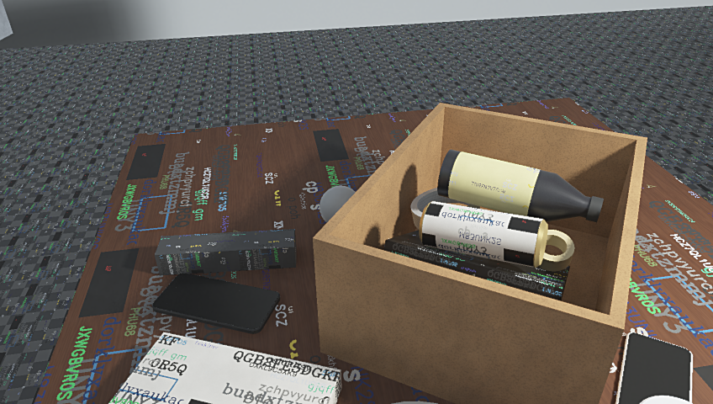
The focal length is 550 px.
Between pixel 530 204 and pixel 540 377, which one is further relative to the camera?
pixel 530 204

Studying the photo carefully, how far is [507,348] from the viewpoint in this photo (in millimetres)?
530

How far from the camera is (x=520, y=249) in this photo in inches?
22.86

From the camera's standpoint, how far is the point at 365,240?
68.2cm

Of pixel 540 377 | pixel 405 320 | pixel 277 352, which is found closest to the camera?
pixel 540 377

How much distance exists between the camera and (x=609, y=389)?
616mm

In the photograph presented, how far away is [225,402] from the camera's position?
571 mm

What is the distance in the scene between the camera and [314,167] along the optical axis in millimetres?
1053

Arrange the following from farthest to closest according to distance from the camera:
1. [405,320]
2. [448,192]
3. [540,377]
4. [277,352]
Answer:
1. [448,192]
2. [277,352]
3. [405,320]
4. [540,377]

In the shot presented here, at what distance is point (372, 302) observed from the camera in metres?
0.584

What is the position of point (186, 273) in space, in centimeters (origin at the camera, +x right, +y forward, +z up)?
(-24.1, 78.3, -10.0)

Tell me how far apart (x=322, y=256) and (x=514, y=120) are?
0.404m

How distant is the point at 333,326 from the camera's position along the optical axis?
24.88 inches

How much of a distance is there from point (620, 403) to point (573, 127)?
0.381m

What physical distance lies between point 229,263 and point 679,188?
2.560ft

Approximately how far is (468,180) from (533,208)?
8.5 cm

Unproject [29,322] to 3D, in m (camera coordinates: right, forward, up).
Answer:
(-1.132, 1.913, -0.417)

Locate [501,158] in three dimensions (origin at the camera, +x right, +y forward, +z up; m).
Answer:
(0.226, 0.863, 0.067)

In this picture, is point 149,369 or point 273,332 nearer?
point 149,369

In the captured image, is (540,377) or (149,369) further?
(149,369)

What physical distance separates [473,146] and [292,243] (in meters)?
0.325

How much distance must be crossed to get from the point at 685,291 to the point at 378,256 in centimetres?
47.3

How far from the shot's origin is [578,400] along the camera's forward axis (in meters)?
0.522
